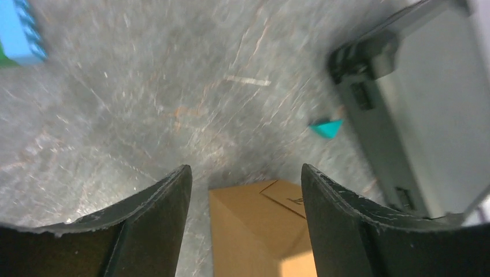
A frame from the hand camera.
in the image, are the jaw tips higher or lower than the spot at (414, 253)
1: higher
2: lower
1: higher

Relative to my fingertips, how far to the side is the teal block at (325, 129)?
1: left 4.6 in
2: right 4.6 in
2: right 4.6 in

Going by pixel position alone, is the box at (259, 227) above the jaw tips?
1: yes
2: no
2: no

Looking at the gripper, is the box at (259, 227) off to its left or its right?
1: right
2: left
1: right

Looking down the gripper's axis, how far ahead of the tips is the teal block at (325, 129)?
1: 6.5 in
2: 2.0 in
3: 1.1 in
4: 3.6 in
1: 6.5 in

